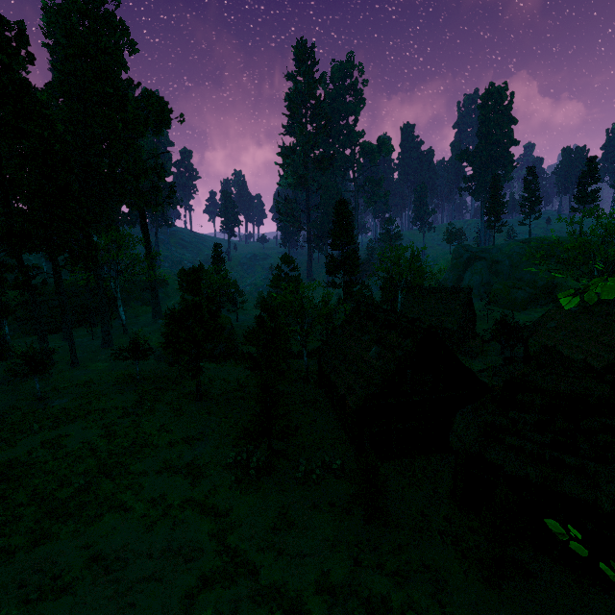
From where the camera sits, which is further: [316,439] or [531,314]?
[531,314]

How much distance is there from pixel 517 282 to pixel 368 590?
64332 millimetres

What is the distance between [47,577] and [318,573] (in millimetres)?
10659

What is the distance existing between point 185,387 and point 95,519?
15.5 metres

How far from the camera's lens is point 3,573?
12.3 m

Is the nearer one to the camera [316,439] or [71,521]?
[71,521]

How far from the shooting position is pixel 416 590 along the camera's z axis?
1138cm

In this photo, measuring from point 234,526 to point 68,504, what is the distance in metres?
8.99

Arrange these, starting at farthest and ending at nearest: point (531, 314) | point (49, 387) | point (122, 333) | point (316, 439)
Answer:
point (531, 314)
point (122, 333)
point (49, 387)
point (316, 439)

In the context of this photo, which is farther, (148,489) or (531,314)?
(531,314)

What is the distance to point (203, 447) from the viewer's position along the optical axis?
20.5m

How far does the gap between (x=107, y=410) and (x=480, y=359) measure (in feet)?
124

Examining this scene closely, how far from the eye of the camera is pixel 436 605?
10.8 metres

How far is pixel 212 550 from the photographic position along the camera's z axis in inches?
520

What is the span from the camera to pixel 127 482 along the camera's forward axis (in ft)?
56.6

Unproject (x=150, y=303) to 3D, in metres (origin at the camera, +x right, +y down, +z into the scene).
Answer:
(-33.91, -0.93, 66.38)

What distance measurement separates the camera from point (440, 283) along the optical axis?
232 ft

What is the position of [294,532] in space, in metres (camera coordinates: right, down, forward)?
(-0.59, 10.26, 14.00)

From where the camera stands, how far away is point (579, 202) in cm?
6519

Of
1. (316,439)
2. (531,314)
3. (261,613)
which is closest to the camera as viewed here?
(261,613)

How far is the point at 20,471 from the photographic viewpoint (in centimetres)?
1705

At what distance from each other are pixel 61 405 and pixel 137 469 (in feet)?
45.9

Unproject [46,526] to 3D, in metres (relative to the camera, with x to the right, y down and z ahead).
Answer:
(-12.32, 10.32, 14.52)
